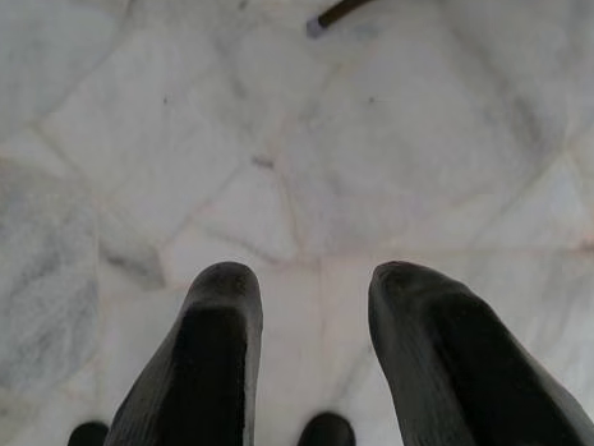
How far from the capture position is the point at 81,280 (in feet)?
2.416

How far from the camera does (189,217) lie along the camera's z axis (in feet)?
2.465

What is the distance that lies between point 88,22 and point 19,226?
0.375 meters

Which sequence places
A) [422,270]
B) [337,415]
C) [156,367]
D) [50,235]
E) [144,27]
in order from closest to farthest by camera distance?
[156,367], [422,270], [337,415], [50,235], [144,27]

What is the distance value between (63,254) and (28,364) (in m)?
0.167

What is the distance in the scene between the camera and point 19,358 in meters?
0.710

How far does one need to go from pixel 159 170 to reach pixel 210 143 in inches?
3.47

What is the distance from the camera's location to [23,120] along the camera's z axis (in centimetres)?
83.8

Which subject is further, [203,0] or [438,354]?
[203,0]

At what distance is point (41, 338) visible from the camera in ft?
2.350

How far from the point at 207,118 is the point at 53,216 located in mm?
284

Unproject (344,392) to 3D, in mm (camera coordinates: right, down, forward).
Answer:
(61, 221, 663)

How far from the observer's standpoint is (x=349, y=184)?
74.6 centimetres

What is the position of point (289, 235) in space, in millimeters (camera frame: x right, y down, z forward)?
(-12, 20, 731)

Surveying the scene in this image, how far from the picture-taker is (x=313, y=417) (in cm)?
65.7

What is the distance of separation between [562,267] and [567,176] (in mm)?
126

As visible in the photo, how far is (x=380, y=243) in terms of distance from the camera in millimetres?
717

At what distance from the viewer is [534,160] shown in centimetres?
73.6

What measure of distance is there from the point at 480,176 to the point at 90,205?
572 mm

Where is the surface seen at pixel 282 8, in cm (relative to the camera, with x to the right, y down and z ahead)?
(-2.4, -34.7, 85.6)

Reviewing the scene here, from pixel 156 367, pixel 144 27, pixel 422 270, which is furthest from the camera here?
pixel 144 27

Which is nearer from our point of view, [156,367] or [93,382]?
[156,367]

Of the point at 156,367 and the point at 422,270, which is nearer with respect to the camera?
the point at 156,367
